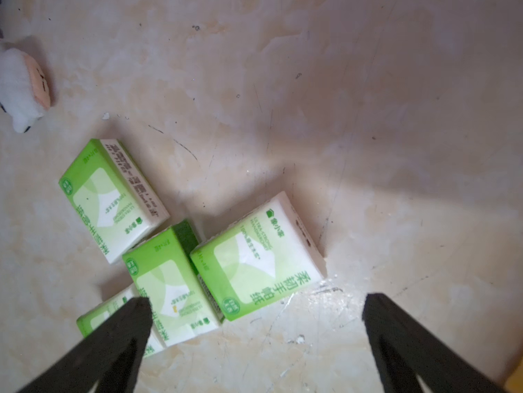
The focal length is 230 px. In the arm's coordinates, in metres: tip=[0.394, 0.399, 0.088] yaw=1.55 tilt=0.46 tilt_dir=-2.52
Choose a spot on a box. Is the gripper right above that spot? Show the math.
Box: at (258, 261)
Spot straight below the gripper: (275, 266)
Error right in the picture ~ -0.010 m
Error up in the picture ~ 0.001 m
Picture right, in the arm's axes = (cos(yaw), sin(yaw)) = (cos(1.55), sin(1.55)) = (0.021, 1.000)
Picture up, in the arm's axes = (-sin(yaw), cos(yaw)) = (-1.000, 0.021)
Move = error right * picture right + error up * picture up = -0.010 * (0.021, 1.000) + 0.001 * (-1.000, 0.021) = (-0.001, -0.010) m
New position = tip + move = (0.394, 0.399) + (-0.001, -0.010) = (0.393, 0.389) m
Distance to move = sqrt((-0.001)**2 + (-0.010)**2) = 0.010 m
Lined up (within 0.02 m)? 0.010 < 0.02, so yes
